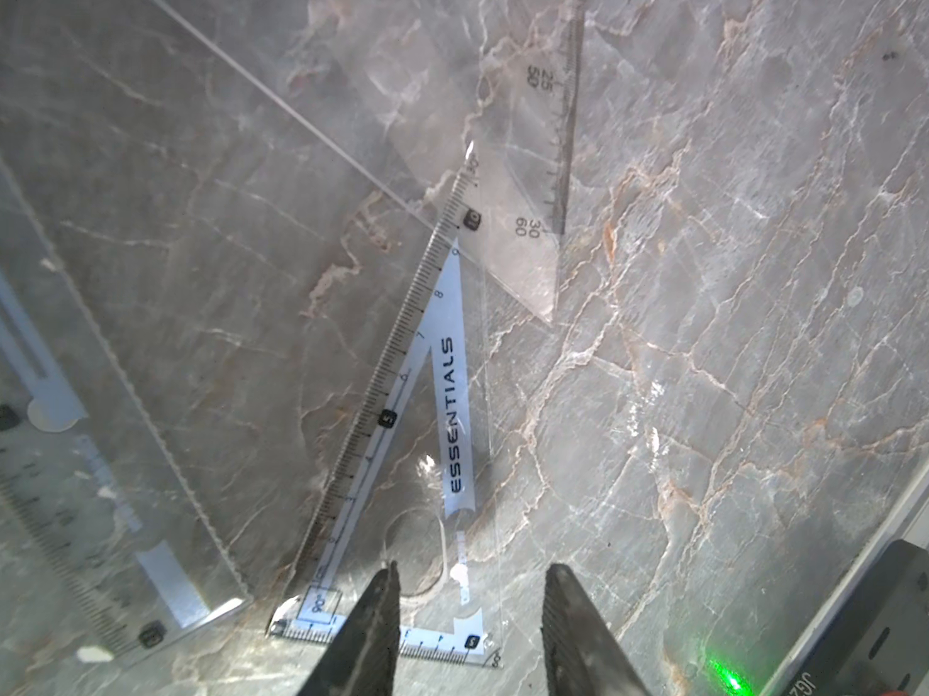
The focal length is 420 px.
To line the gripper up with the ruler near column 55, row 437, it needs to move 0.078 m left.
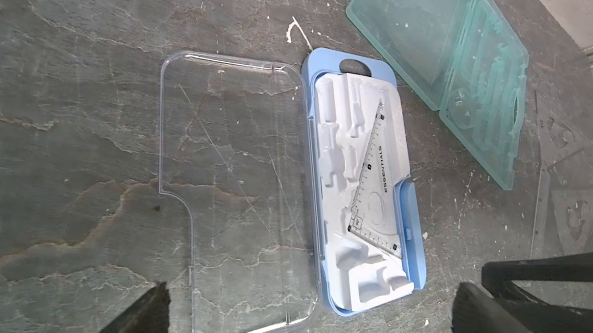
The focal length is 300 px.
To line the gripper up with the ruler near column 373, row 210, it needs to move 0.051 m right.
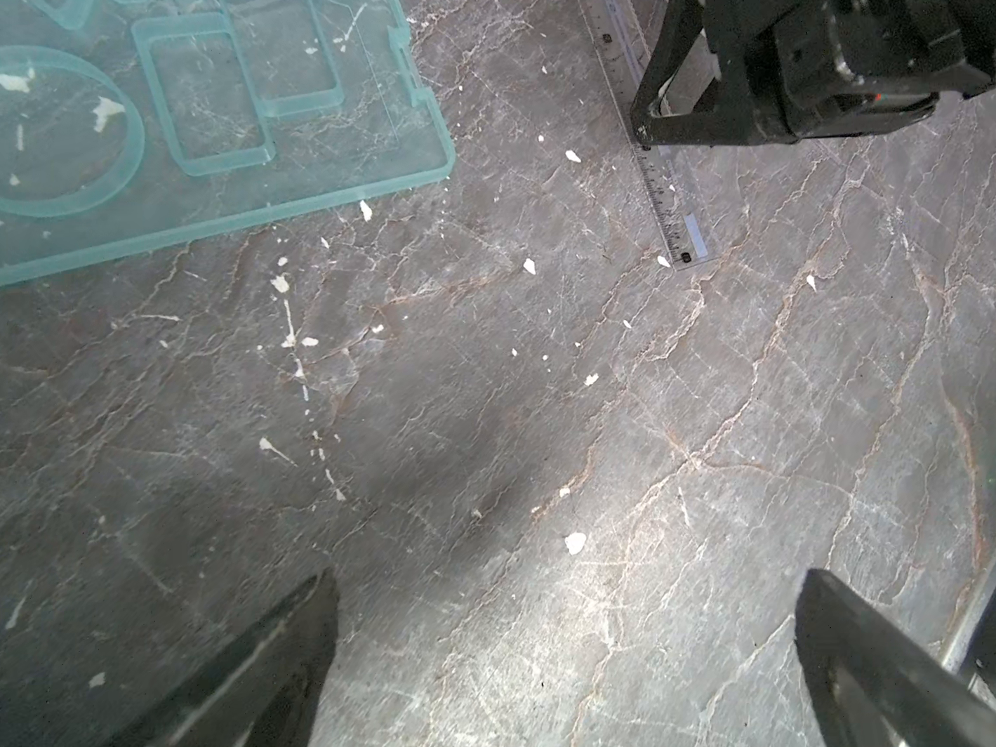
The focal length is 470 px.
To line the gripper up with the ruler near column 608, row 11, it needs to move 0.019 m right.
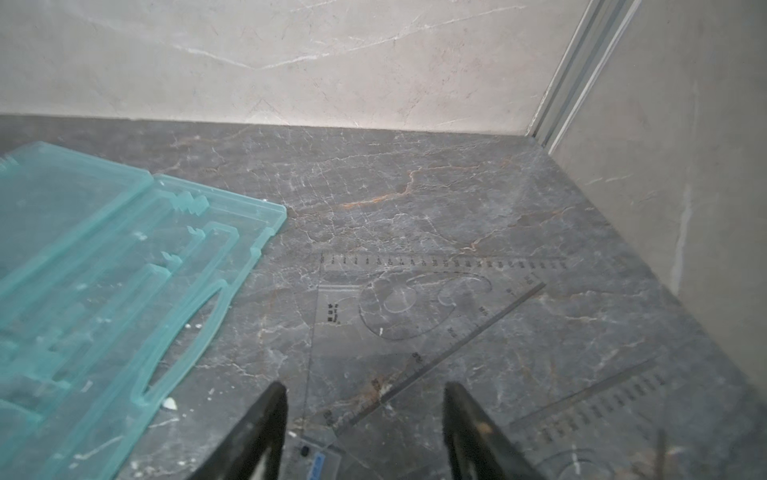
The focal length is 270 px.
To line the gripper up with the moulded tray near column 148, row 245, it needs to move 0.189 m left.
